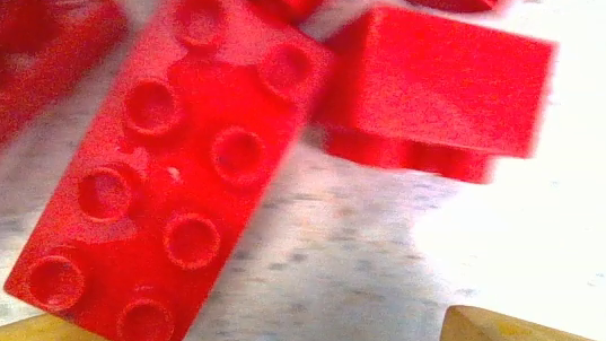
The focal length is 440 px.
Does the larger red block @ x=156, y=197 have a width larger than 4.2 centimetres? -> No
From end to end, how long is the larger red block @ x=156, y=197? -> 5.9 centimetres
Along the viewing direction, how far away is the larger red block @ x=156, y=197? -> 7.2 centimetres
